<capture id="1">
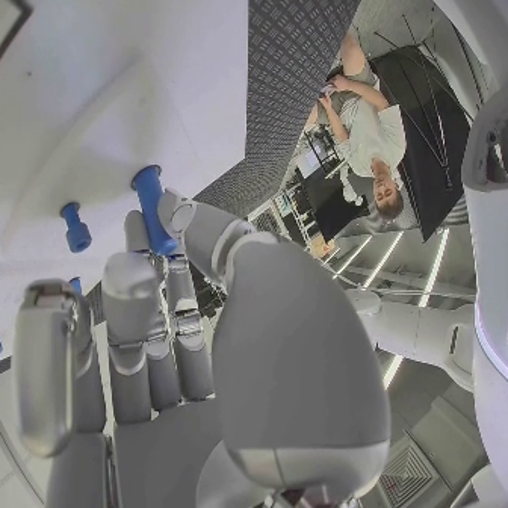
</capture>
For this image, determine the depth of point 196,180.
Approx. 0.192 meters.

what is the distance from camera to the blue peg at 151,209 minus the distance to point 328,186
Approx. -2.744 meters.

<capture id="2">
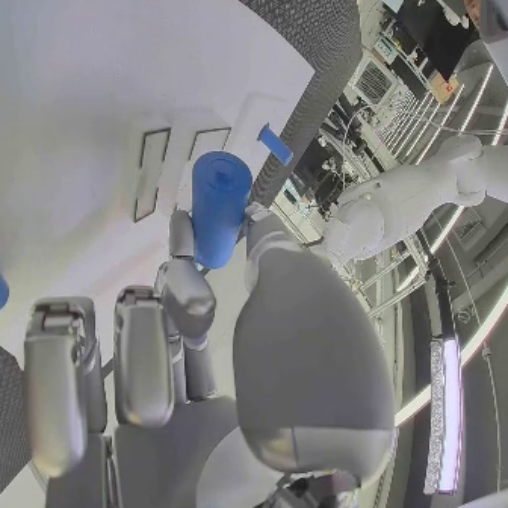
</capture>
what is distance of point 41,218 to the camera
Approx. 0.065 meters.

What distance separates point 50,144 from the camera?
Approx. 0.054 meters.

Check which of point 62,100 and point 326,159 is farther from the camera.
Point 326,159.

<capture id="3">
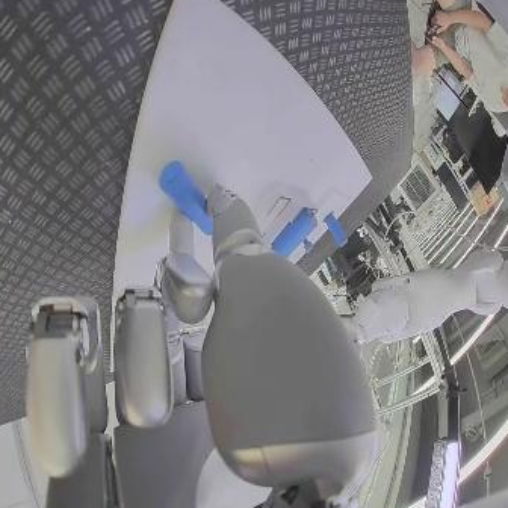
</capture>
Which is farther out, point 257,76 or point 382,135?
Point 382,135.

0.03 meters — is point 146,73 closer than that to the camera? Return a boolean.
False

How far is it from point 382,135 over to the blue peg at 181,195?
Approx. 0.286 meters.

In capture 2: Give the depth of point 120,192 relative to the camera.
Approx. 0.111 meters.

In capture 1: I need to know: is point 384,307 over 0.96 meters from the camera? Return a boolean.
False

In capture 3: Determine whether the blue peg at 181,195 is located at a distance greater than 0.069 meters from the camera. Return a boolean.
True

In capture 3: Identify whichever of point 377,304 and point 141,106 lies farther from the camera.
Point 377,304.

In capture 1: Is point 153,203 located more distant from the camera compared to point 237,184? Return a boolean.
False

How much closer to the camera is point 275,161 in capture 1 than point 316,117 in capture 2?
0.141 meters.

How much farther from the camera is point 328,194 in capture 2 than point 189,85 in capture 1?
1.586 meters.

